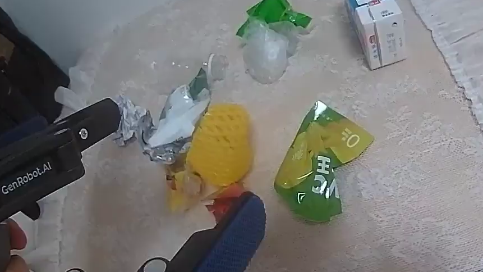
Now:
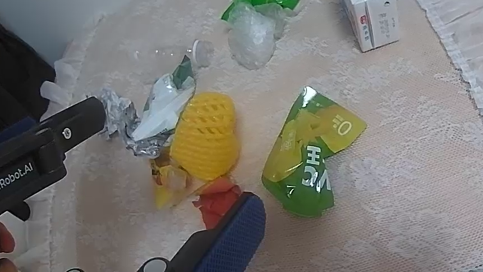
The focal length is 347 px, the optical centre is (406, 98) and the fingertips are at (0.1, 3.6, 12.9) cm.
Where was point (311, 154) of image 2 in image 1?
[321, 164]
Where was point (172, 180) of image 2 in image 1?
[187, 185]
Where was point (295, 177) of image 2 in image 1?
[306, 185]
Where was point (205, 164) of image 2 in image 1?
[220, 170]
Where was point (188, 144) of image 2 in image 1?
[204, 151]
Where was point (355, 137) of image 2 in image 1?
[363, 150]
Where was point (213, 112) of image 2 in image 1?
[229, 121]
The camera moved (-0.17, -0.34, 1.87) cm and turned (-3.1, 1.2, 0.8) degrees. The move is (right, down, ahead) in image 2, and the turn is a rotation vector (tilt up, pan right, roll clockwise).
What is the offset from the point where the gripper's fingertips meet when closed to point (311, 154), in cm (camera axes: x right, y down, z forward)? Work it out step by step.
Match in image 1: (321, 164)
Lens distortion: small
Corrected for the turn = (321, 164) rotated by (3.1, -1.2, -0.8) degrees = (315, 146)
Disparity in y = 146 − 154 = -8 px, too small to triangulate
Estimated depth ≈ 25.3 cm
Right of the camera ≈ -7.2 cm
Down from the camera ≈ 4.3 cm
Offset = (right, down, depth) − fingertips = (-7.2, 4.3, 25.3) − (0.1, 3.6, 12.9) = (-7.3, 0.7, 12.4) cm
Between the fingers? no
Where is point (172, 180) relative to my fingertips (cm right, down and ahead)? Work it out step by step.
Match in image 1: (187, 185)
Lens distortion: too large to triangulate
Estimated depth ≈ 23.9 cm
Right of the camera ≈ -19.8 cm
Down from the camera ≈ 6.9 cm
Offset = (right, down, depth) − fingertips = (-19.8, 6.9, 23.9) − (0.1, 3.6, 12.9) = (-19.9, 3.3, 11.0) cm
Between the fingers? no
